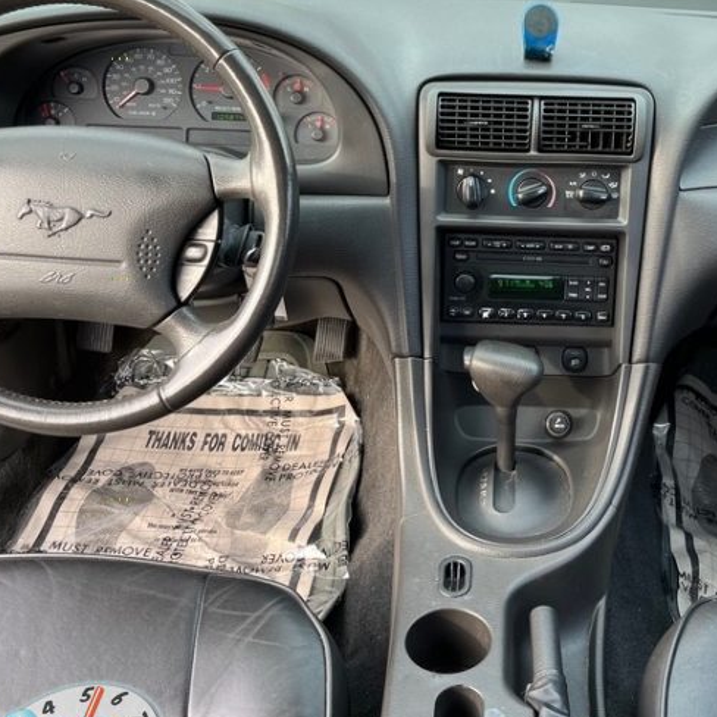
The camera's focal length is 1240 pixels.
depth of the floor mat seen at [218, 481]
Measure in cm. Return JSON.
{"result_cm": 157.3}
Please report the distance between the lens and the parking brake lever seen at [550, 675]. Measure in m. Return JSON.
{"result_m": 1.166}
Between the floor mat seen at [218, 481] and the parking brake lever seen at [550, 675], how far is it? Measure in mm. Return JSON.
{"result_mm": 592}
